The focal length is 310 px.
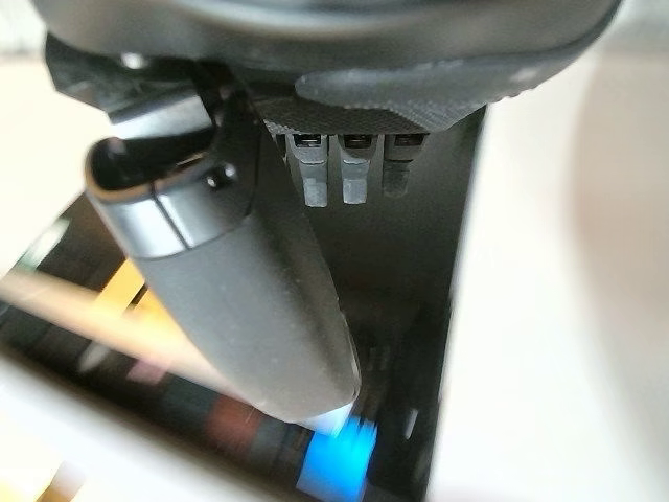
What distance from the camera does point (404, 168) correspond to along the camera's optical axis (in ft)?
0.465

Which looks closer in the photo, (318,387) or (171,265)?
(171,265)

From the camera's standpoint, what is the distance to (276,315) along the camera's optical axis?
0.223ft

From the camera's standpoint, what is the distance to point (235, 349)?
0.073 meters

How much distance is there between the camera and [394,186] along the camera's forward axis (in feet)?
0.506

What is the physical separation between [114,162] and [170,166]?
11 mm

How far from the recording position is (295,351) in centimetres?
7.7

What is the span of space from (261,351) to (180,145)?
4.7 cm

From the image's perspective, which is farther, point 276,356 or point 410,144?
point 410,144

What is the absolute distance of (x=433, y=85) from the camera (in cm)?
5.5

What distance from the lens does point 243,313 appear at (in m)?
0.065

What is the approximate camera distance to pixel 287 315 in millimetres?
70

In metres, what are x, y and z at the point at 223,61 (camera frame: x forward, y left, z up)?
(0.051, 0.018, 0.032)

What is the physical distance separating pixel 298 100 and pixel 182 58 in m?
0.023

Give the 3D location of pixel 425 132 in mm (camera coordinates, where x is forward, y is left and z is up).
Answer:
(82, -24, 33)

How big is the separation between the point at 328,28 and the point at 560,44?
0.134ft

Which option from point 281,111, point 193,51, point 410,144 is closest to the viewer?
point 193,51

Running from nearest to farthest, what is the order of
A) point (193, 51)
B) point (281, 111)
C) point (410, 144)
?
point (193, 51) → point (281, 111) → point (410, 144)

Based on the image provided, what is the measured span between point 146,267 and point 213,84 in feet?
0.116

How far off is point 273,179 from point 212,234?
0.053 ft

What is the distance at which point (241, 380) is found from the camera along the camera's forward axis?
8.3 centimetres

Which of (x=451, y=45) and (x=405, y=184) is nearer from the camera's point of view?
(x=451, y=45)

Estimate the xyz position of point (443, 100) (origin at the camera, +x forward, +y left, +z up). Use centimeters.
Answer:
(6.1, -2.1, 3.1)
